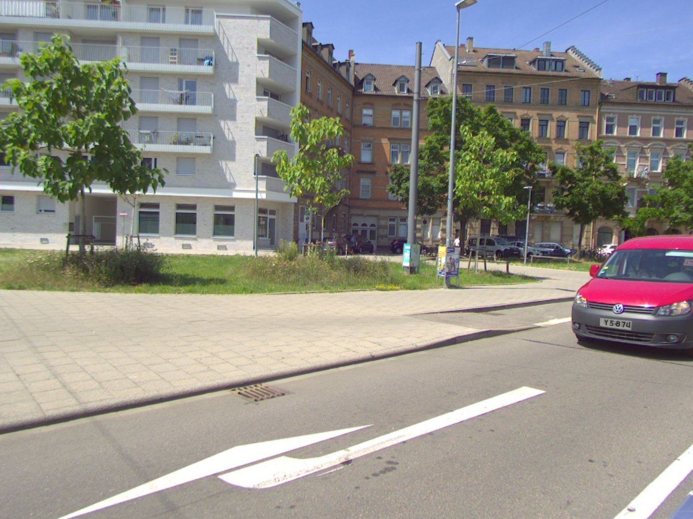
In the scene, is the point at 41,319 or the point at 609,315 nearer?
the point at 41,319

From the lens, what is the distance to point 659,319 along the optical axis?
7409mm

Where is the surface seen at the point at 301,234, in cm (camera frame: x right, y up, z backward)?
(-383, 200, -4105)

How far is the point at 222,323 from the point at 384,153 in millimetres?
45677

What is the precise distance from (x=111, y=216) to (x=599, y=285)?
116ft

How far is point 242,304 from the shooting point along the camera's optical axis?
31.6 ft

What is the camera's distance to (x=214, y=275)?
1507cm

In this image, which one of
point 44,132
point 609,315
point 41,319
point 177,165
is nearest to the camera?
point 41,319

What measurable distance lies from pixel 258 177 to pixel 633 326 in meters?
30.4

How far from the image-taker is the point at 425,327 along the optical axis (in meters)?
8.63

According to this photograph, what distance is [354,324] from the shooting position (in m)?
8.38

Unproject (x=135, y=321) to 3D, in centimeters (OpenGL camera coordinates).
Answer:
(-326, -93, -740)

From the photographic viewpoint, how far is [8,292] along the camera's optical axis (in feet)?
29.8

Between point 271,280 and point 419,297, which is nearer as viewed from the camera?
point 419,297

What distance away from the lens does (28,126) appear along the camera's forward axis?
10.7 metres

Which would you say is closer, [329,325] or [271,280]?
[329,325]

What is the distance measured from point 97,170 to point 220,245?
2392 centimetres

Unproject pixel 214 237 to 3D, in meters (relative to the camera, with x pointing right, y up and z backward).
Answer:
(-9.77, 1.54, -35.63)

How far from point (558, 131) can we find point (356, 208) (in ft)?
75.3

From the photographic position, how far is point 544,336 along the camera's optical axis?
877cm

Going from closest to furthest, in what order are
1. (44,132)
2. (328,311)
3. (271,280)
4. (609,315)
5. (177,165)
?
1. (609,315)
2. (328,311)
3. (44,132)
4. (271,280)
5. (177,165)

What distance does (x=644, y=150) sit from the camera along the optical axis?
54.9 meters

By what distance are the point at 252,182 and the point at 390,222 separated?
67.5 ft
